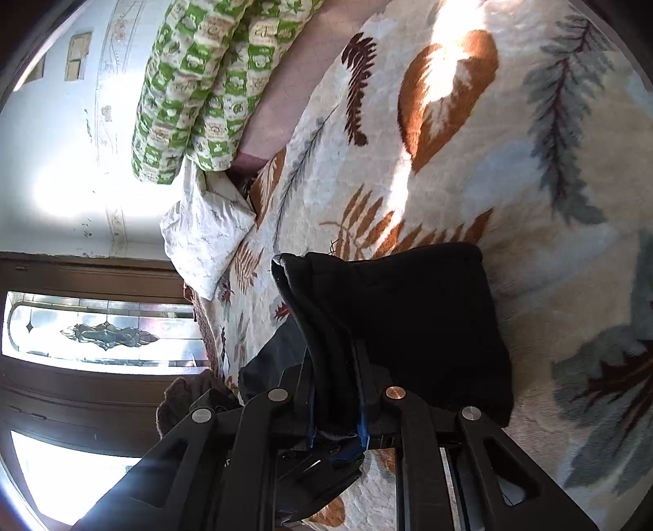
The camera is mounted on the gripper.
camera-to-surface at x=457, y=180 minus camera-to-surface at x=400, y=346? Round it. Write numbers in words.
Three centimetres.
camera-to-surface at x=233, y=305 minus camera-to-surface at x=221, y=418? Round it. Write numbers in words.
Fifty-four centimetres.
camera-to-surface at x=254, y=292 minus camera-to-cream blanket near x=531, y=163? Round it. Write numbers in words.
Thirty-six centimetres.
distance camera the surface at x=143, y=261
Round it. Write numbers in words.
One hundred four centimetres.
